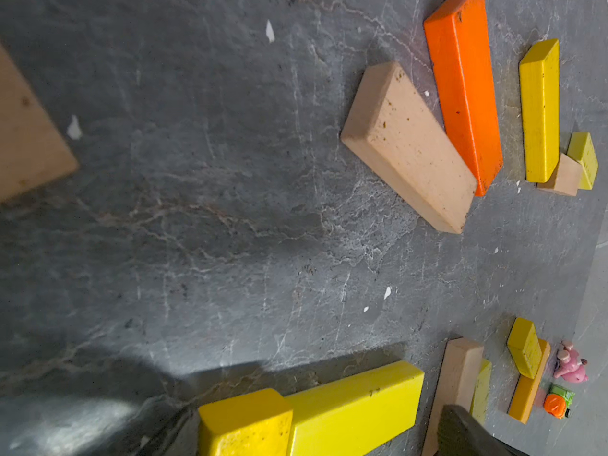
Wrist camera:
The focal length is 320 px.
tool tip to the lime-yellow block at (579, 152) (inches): 15
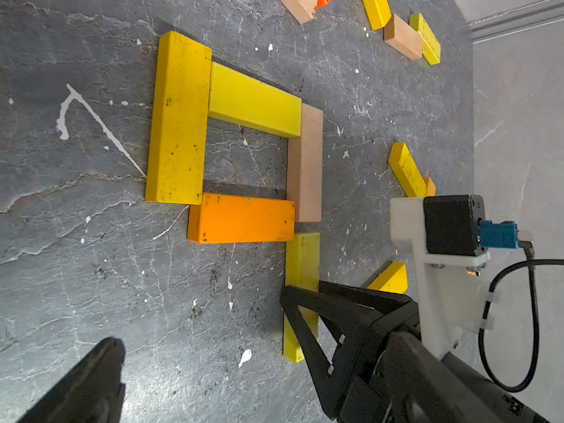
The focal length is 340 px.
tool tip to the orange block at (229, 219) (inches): 5
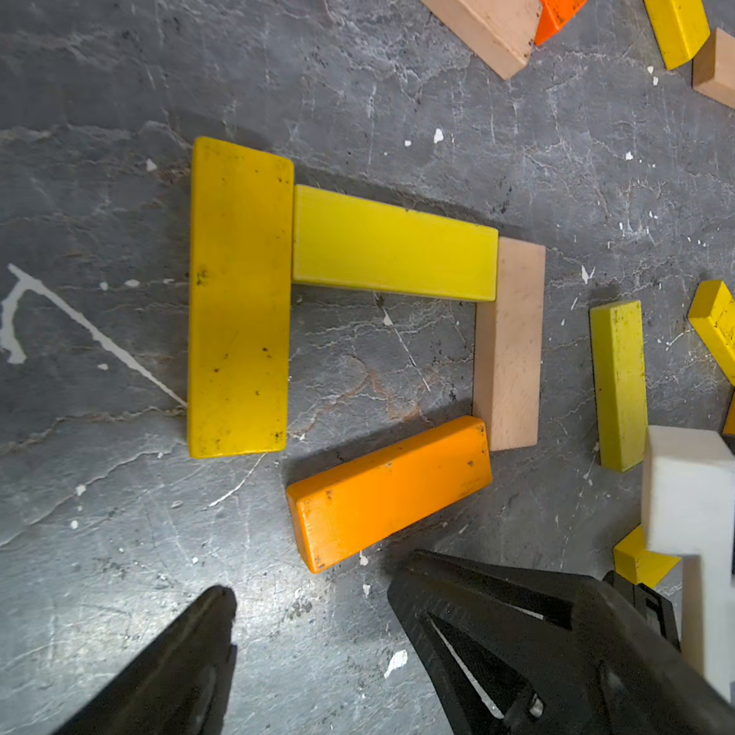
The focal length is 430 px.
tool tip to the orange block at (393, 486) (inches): 3
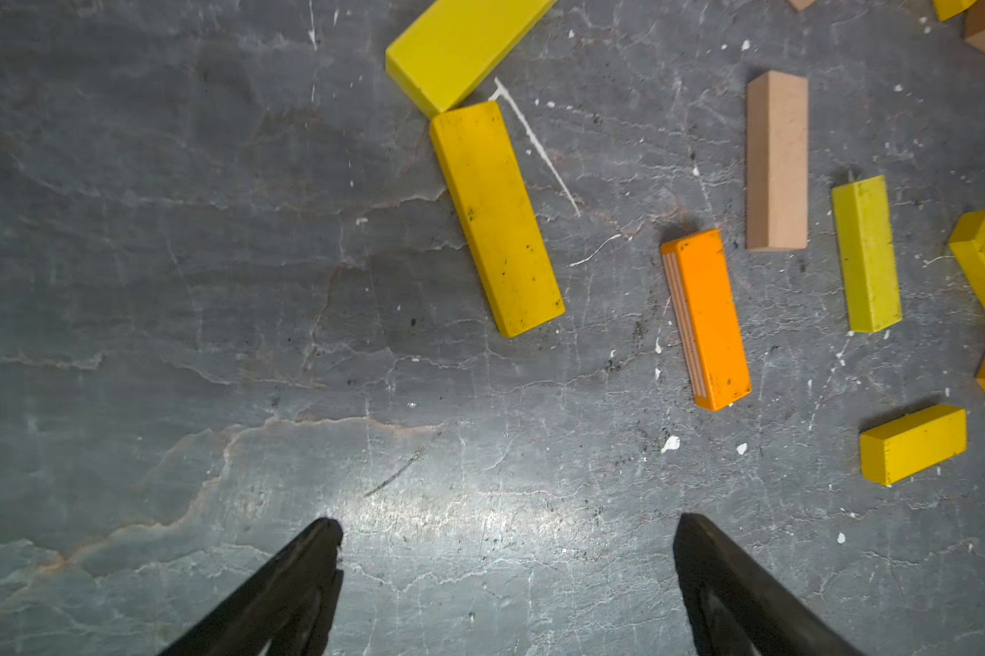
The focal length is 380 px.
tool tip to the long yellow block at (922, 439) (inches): 13
